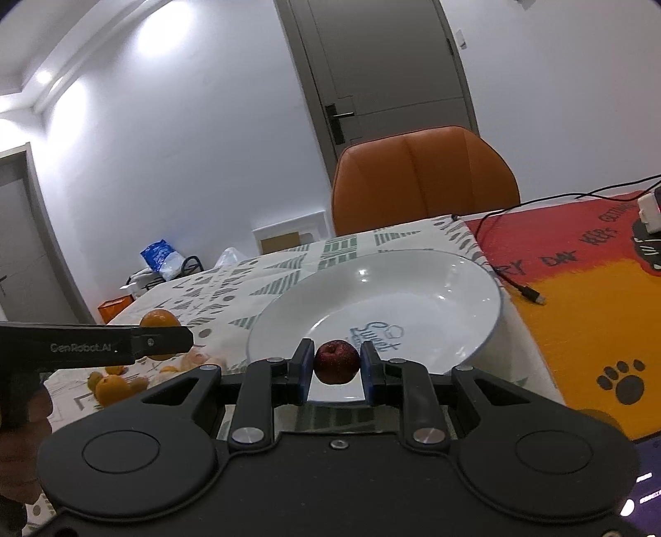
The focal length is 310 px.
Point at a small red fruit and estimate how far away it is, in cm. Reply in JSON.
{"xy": [336, 358], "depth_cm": 12.0}
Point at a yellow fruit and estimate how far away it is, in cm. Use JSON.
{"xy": [111, 390], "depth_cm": 23.6}
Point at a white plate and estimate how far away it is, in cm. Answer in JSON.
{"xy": [425, 306], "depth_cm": 27.5}
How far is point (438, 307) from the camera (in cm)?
26.3
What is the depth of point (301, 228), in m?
1.78
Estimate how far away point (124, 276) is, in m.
2.10
